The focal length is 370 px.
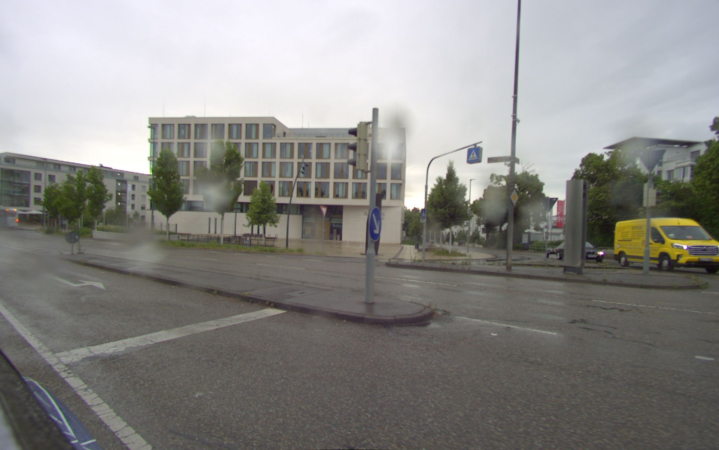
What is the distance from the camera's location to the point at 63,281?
10005 mm

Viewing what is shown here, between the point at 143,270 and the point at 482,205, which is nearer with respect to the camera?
the point at 143,270

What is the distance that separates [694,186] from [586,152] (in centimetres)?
1571

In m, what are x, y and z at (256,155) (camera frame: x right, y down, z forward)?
(-17.26, -11.72, 66.28)

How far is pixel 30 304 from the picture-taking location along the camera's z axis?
7.17 m

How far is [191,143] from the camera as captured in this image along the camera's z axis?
2662 inches

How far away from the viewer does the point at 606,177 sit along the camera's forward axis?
136 feet

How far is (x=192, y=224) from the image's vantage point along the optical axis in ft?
222

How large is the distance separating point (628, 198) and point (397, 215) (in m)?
32.7

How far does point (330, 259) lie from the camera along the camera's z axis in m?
18.5

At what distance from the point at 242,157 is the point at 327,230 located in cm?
3875

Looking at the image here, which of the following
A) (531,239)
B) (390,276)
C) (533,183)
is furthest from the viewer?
(531,239)

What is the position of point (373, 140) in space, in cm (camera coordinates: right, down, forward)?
(34, -140, 649)

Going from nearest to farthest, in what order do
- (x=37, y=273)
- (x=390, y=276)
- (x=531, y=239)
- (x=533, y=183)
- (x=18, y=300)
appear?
(x=18, y=300) < (x=390, y=276) < (x=37, y=273) < (x=533, y=183) < (x=531, y=239)

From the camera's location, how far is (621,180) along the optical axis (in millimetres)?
37128

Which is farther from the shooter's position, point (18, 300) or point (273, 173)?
point (273, 173)

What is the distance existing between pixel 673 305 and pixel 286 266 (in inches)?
440

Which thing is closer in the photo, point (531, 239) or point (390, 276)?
point (390, 276)

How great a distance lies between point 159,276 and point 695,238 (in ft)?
67.2

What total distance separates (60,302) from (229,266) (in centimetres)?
669

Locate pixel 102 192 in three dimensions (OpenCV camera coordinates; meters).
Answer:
(-26.73, -3.22, 39.62)

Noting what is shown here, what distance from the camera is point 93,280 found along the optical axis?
34.4 feet

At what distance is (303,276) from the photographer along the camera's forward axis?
1091cm
